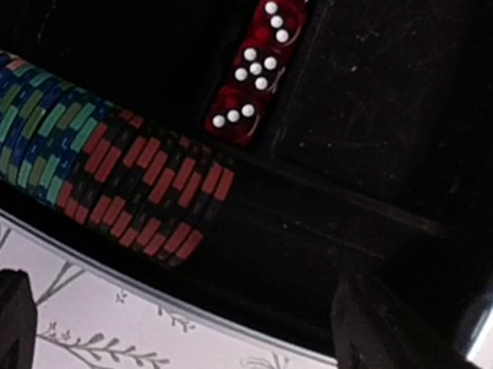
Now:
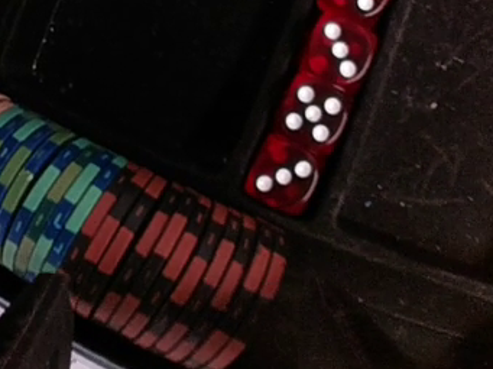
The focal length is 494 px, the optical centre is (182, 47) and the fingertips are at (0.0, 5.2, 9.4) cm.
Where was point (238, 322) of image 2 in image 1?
[197, 217]
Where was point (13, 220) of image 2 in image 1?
[30, 144]
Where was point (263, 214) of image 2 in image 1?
[218, 145]
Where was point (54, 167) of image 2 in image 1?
[61, 104]
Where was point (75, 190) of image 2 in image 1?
[78, 120]
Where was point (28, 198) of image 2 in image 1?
[41, 127]
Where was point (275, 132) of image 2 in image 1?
[227, 83]
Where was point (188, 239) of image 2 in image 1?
[161, 155]
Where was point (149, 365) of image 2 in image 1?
[131, 262]
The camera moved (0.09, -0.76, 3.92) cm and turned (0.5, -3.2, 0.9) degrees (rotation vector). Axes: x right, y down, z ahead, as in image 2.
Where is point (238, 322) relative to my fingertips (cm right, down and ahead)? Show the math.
Same point in image 1: (197, 217)
Lens distortion: too large to triangulate
Depth ≈ 8.8 cm
Right of the camera ≈ 1.1 cm
Down from the camera ≈ 5.5 cm
Offset = (right, down, depth) − fingertips = (1.1, 5.5, 8.8) − (0.0, 5.2, 9.4) = (1.1, 0.3, -0.6) cm
Between the fingers? yes
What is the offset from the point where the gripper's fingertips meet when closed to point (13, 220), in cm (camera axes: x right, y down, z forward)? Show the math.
Same point in image 1: (30, 144)
Lens distortion: too large to triangulate
Depth ≈ 10.0 cm
Right of the camera ≈ -3.7 cm
Down from the camera ≈ 3.8 cm
Offset = (right, down, depth) − fingertips = (-3.7, 3.8, 10.0) − (0.0, 5.2, 9.4) = (-3.7, -1.4, 0.6) cm
Between the fingers? maybe
